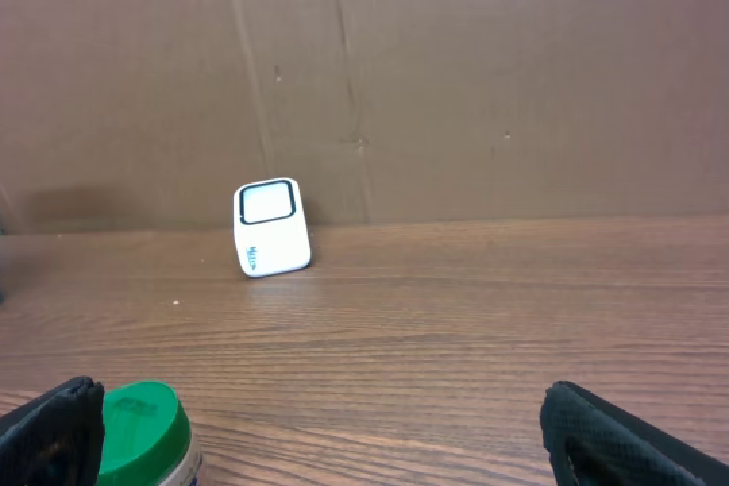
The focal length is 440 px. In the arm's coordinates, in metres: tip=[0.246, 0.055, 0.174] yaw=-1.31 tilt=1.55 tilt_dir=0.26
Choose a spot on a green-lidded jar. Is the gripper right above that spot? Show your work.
Green-lidded jar: at (153, 456)
Going straight down, the gripper lands: below the image
Gap right in the image ≈ -0.111 m
Gap up in the image ≈ 0.082 m
Image right, in the arm's axes = (cos(yaw), sin(yaw)) = (cos(-1.31), sin(-1.31)) = (0.258, -0.966)
Image up, in the arm's axes = (-sin(yaw), cos(yaw)) = (0.966, 0.258)
Move = gap right × image right + gap up × image up = -0.111 × (0.258, -0.966) + 0.082 × (0.966, 0.258) = (0.051, 0.128) m
New position = tip + move = (0.246, 0.055) + (0.051, 0.128) = (0.297, 0.183) m
Length of the move = √(0.051² + 0.128²) = 0.138 m
Lined up (within 0.02 m)? 0.138 ≥ 0.02, so no
